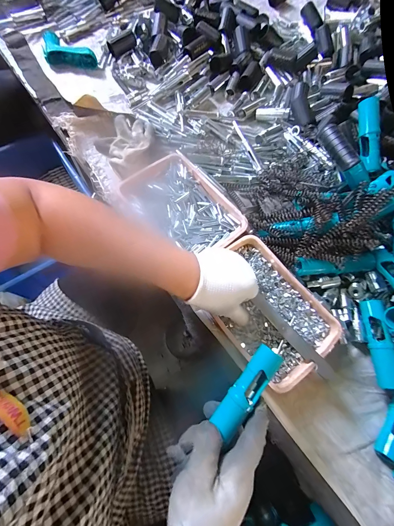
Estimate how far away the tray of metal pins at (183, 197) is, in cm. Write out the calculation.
Edges: (148, 166), (226, 247)
True span: about 19.6 cm
Span in the image = sqrt((226 - 148)^2 + (247 - 166)^2) = 112 px
Focal length: about 250 px
Distance = focal length * true span / span in the image = 250 * 19.6 / 112 = 43.8 cm
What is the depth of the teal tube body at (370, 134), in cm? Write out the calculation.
Edges: (368, 97), (370, 173)
True span: about 13.0 cm
Span in the image = sqrt((370 - 368)^2 + (173 - 97)^2) = 76 px
Distance = focal length * true span / span in the image = 250 * 13.0 / 76 = 42.8 cm
